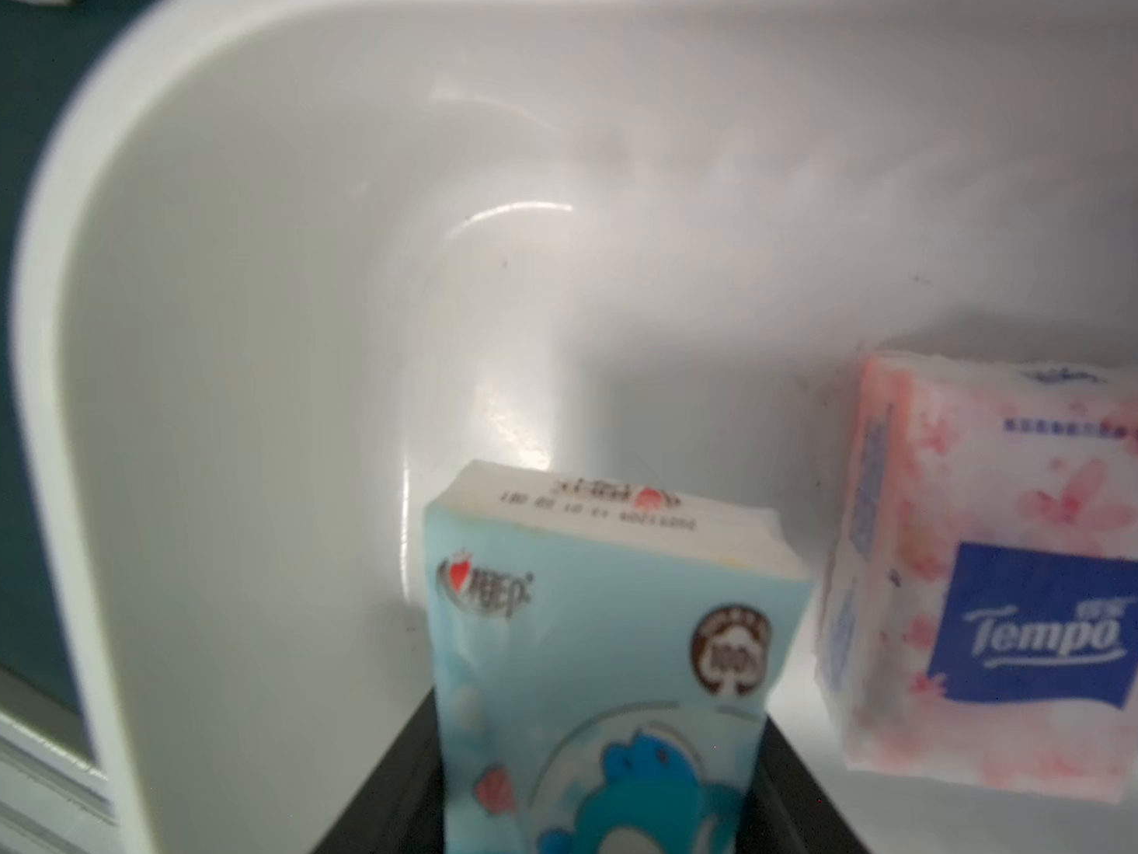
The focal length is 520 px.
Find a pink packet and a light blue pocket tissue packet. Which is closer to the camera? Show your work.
Pink packet: pixel (1024, 583), depth ≈ 9.0 cm
Light blue pocket tissue packet: pixel (591, 624), depth ≈ 6.3 cm
Compare the depths: 6.3 < 9.0
Closer to the camera: light blue pocket tissue packet
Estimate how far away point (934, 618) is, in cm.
9.4
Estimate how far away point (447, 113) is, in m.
0.081
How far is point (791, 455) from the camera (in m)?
0.118
